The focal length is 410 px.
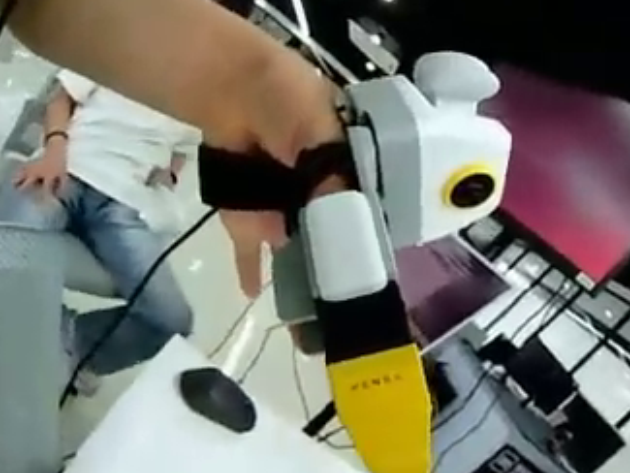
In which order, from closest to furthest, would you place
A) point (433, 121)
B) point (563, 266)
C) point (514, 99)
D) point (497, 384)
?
point (433, 121) → point (563, 266) → point (514, 99) → point (497, 384)

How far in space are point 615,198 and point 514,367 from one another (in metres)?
2.437

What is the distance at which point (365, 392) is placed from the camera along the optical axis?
10.4 cm

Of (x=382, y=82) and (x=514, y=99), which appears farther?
(x=514, y=99)

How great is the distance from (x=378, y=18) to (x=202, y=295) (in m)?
3.835

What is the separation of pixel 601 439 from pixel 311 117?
3.824m

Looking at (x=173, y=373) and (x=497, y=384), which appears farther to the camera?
(x=497, y=384)

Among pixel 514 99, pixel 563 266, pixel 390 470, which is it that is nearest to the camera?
pixel 390 470

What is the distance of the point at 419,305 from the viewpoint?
0.757 m

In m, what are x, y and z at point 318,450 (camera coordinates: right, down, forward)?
(-0.003, 0.285, 0.498)

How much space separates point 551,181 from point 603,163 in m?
0.098

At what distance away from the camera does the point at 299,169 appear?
0.156m

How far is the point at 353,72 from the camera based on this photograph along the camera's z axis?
6020mm

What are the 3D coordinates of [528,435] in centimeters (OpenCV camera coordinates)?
(113.5, 105.6, 179.7)

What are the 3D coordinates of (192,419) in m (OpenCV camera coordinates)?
(-0.137, 0.185, 0.390)

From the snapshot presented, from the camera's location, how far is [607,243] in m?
0.470

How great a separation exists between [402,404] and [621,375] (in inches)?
173.73

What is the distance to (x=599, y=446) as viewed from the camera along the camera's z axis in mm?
2503

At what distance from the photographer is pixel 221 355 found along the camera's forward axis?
6.424 ft

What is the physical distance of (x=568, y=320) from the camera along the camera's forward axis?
4.151 m

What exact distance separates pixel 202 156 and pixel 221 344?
77.94 inches

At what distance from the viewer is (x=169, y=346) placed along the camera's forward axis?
46.9cm

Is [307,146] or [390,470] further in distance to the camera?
[307,146]
